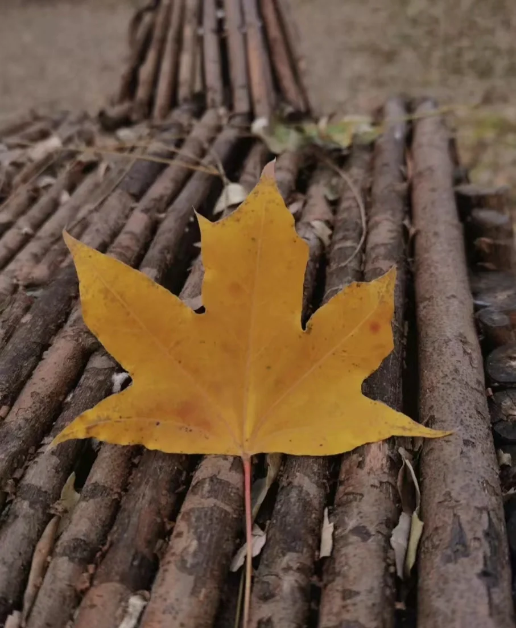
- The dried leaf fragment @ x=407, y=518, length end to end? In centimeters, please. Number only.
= 3.7
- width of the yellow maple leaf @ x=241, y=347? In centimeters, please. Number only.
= 11.1
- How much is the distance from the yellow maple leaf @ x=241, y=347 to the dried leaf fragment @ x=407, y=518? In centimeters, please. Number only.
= 7.2
